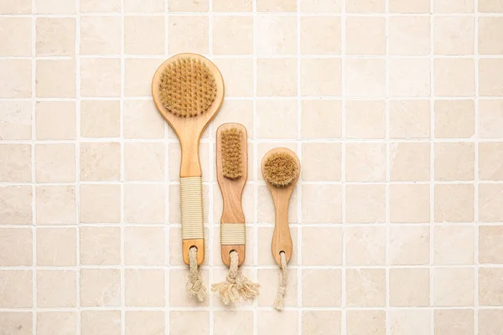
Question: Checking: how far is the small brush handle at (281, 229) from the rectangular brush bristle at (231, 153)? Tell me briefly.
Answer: Best guess: 0.102 m.

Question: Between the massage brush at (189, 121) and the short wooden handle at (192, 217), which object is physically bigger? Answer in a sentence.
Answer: The massage brush is physically larger.

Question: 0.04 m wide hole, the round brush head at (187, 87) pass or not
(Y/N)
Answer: N.

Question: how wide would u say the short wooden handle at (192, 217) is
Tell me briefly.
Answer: Something like 0.023 m.

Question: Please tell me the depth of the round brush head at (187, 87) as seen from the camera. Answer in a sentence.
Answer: It's 0.933 m away.

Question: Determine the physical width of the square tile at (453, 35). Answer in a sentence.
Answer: It's about 0.047 m across.

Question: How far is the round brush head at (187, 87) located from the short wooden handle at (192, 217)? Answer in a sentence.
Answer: The distance is about 0.146 m.

